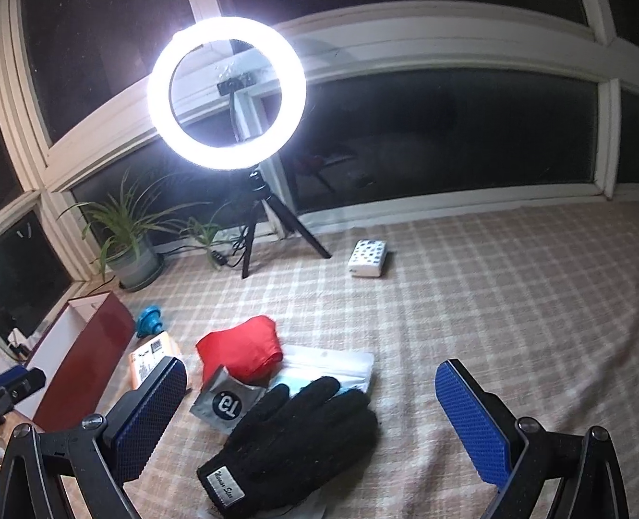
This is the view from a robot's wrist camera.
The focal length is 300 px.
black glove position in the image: (294, 440)
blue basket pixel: not in the image
